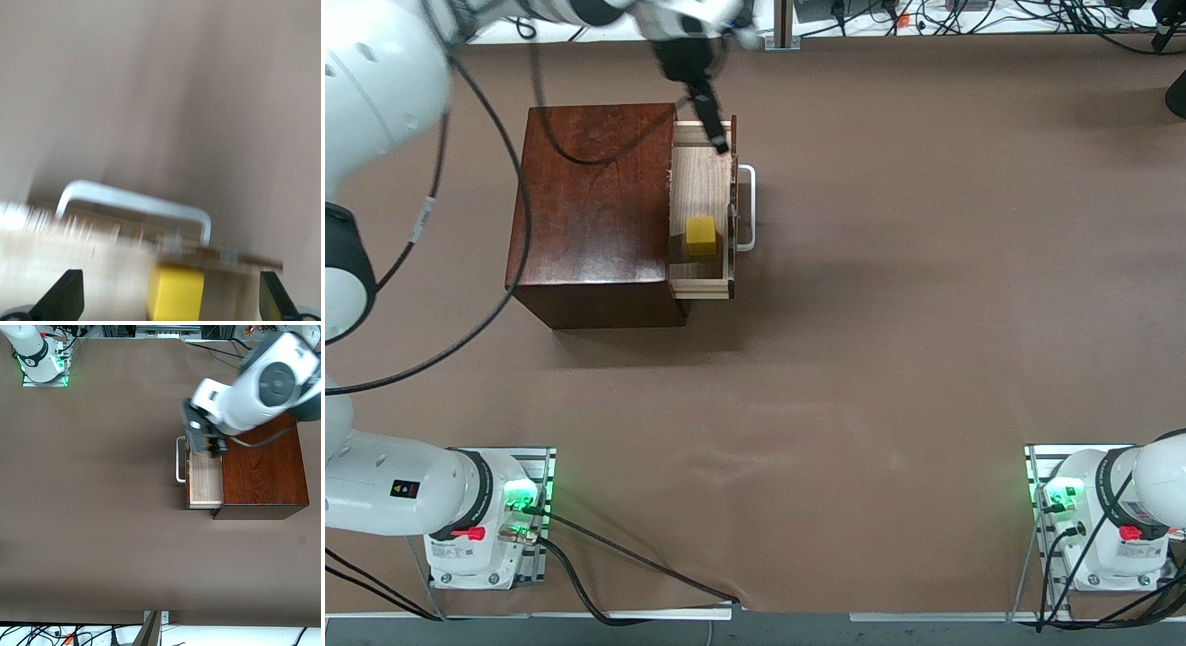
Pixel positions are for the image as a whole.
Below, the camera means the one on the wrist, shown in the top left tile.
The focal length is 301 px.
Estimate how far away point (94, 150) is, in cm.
46.3
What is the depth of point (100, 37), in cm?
47.4
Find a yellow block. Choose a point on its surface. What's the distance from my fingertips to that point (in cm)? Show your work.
Where the fingertips would meet: at (172, 278), depth ≈ 16.4 cm
Yellow block: at (174, 298), depth ≈ 35.9 cm
Forward = object depth - fingertip depth = 35.9 - 16.4 = 19.5 cm
Right of the fingertips ≈ -1.0 cm
Down from the fingertips ≈ 9.8 cm
Total distance = √(forward² + right² + down²) = √(19.5² + (-1.0)² + 9.8²) = 21.8 cm
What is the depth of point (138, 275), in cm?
38.2
